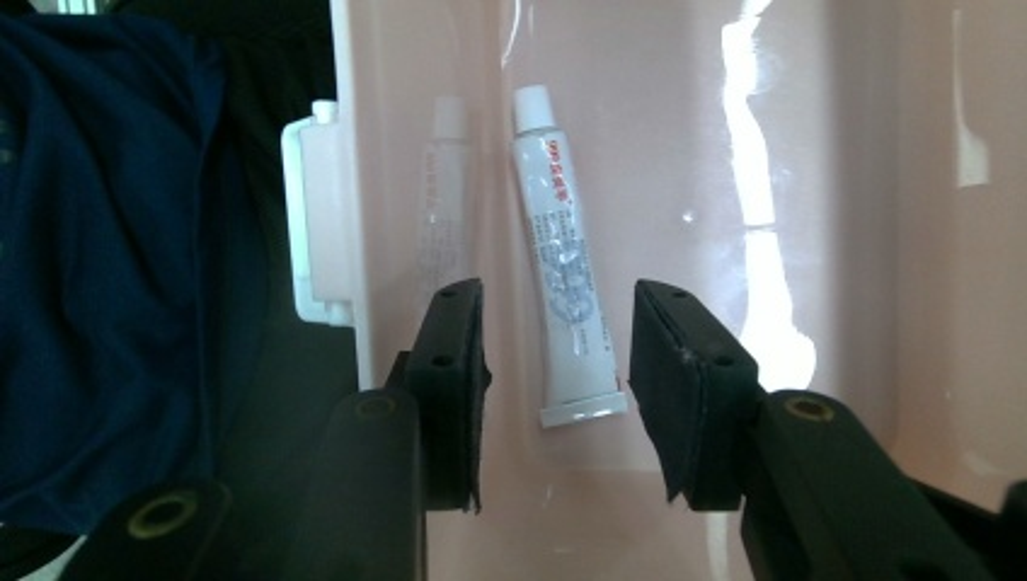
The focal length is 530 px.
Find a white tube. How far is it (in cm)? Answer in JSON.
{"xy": [563, 272], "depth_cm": 19.6}
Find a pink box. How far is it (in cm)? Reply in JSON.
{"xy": [851, 182], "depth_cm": 19.0}
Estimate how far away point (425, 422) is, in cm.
7.4
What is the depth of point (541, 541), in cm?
23.0
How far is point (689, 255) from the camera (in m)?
0.204
